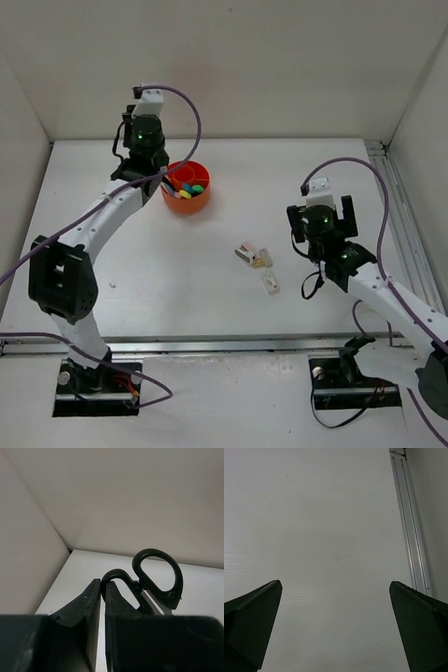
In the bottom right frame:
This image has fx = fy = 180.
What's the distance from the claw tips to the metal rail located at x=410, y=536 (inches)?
About 14.6 in from the metal rail located at x=410, y=536.

